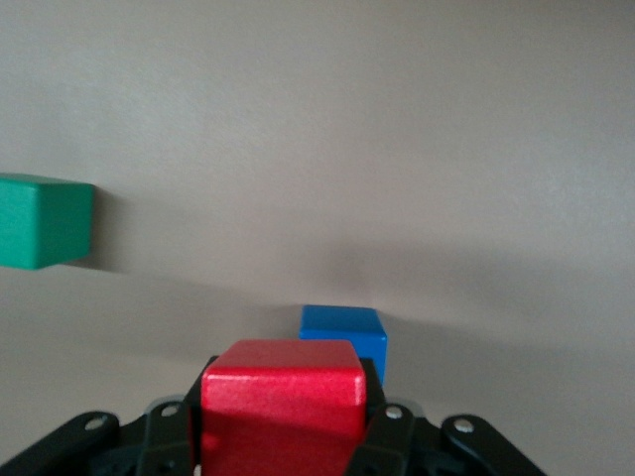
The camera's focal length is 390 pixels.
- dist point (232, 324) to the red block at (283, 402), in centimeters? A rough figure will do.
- As the crow flies, point (232, 324) to the red block at (283, 402) is 15 centimeters.
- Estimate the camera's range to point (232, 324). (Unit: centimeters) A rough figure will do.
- Point (232, 324) sits 26 centimeters from the camera.
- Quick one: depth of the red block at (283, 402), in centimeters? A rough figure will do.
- The camera sees the red block at (283, 402) at a depth of 12 centimeters.
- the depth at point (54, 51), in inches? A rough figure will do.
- Relative to the camera, point (54, 51) sits at a depth of 9 inches.
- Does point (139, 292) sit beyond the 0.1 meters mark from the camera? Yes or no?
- yes
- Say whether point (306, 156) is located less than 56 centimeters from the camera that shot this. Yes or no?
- yes
